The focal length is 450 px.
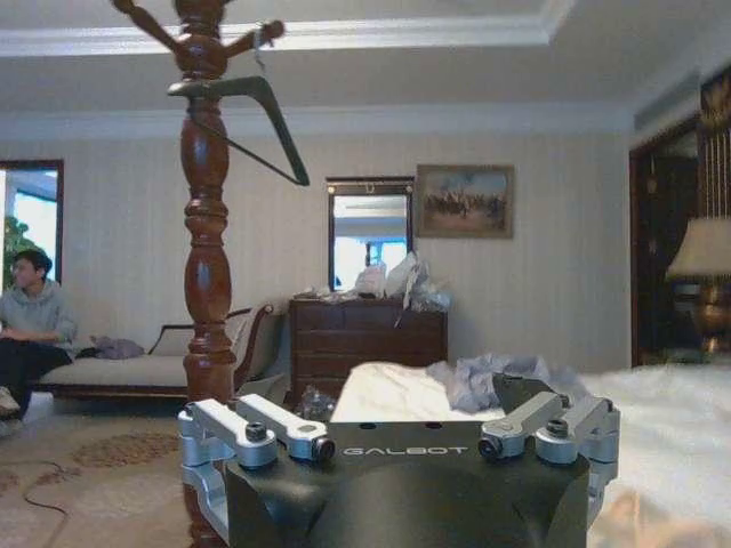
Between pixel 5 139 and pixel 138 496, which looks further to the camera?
pixel 5 139

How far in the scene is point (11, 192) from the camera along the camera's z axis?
13.137ft

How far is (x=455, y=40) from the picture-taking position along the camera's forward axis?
2.803 metres

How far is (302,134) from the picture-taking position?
3.862 metres

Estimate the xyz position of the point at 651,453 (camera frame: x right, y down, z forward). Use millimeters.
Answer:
(564, 346, 887)

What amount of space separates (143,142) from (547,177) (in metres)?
3.505

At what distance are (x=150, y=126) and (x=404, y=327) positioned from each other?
9.315 ft

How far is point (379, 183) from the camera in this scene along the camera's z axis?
3763 millimetres

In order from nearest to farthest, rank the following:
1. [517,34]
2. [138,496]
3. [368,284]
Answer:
[138,496], [517,34], [368,284]

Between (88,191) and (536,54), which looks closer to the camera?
(536,54)

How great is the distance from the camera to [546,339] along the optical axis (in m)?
3.724

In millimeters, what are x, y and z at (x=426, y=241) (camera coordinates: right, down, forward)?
(494, -324, 3797)

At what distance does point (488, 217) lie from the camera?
3.776 metres

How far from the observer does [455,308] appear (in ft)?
12.363

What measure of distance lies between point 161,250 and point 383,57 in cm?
243.7

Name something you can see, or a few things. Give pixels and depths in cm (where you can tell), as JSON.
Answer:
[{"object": "clothes hanger", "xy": [247, 121]}, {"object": "coat stand", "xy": [207, 263], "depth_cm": 77.5}]

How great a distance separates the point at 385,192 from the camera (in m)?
3.775

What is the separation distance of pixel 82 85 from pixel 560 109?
376.1 cm
